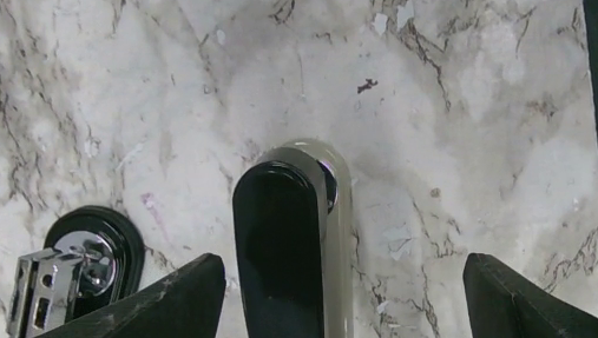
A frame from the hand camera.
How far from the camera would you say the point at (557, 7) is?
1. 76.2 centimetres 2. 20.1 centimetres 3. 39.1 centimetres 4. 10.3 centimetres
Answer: 2. 20.1 centimetres
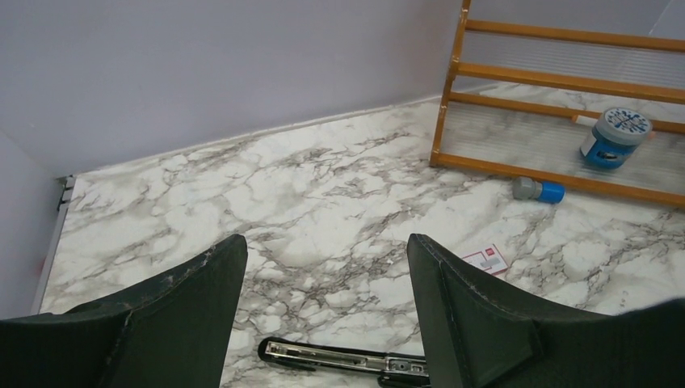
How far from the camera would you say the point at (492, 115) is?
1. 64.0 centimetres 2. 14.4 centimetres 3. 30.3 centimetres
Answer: 1. 64.0 centimetres
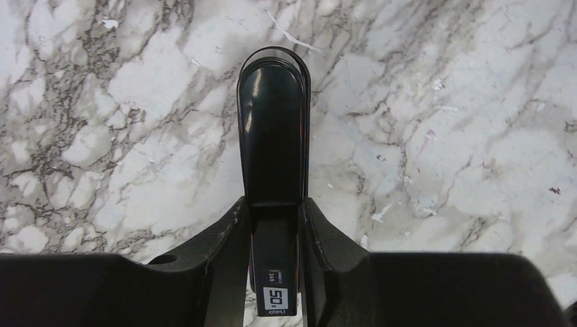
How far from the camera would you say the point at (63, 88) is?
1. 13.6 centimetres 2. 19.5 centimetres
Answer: 2. 19.5 centimetres
